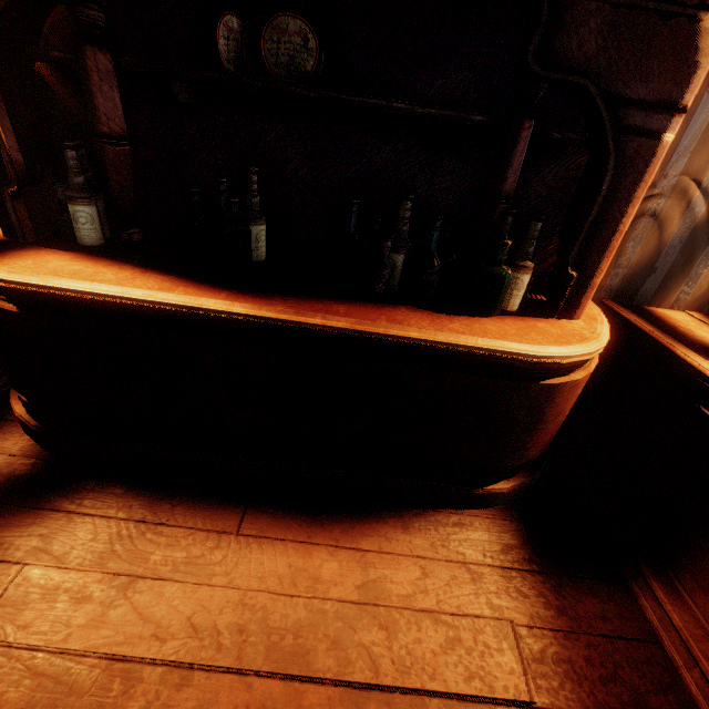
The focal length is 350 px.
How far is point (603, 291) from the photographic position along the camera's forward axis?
2172 mm

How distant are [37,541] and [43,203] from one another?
5.54 feet

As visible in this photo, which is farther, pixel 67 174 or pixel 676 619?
pixel 67 174

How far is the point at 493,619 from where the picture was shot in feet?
4.77

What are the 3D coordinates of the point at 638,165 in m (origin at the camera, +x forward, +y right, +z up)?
(1.48, 1.19, 0.79)

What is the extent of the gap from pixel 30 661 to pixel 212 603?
1.86 feet

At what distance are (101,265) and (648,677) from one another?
2865 mm

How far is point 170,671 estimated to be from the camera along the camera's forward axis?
3.97 feet

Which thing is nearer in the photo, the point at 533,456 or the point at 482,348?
the point at 482,348

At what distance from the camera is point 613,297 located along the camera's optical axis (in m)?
2.19

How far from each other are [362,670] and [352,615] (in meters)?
0.17

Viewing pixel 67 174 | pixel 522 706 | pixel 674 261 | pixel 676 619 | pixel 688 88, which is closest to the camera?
pixel 522 706

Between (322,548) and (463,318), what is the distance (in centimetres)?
126

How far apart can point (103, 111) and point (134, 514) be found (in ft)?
5.86

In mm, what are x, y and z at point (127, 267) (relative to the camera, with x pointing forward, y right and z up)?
(1658, -1060, 407)

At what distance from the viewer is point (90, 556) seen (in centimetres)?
148

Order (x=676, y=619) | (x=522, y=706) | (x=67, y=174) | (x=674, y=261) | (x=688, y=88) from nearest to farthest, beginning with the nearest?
1. (x=522, y=706)
2. (x=688, y=88)
3. (x=676, y=619)
4. (x=67, y=174)
5. (x=674, y=261)

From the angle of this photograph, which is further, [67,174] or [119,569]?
[67,174]

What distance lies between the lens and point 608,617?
1547 mm

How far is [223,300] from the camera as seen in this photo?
1.48 m

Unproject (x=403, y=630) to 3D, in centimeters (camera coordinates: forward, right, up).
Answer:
(138, 19, -108)

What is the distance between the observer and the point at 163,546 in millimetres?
1553

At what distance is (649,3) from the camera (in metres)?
1.23
